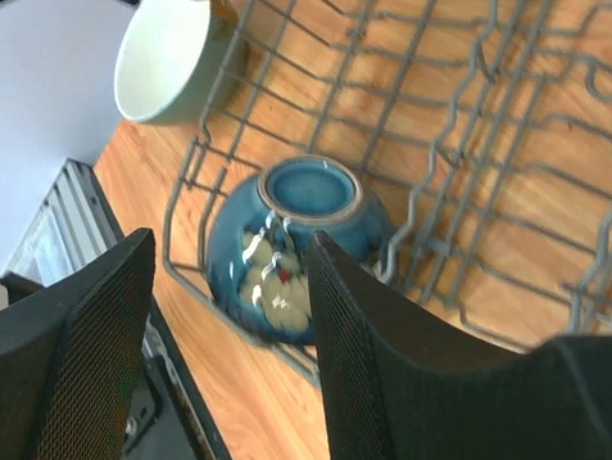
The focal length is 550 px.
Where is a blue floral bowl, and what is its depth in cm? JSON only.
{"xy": [303, 197], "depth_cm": 31.5}
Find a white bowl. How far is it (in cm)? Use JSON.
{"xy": [178, 34], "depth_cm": 59.1}
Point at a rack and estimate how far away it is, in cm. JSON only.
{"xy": [526, 50], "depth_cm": 33.8}
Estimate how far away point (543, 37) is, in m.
0.335
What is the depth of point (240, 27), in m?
0.422
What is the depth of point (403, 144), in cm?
38.8
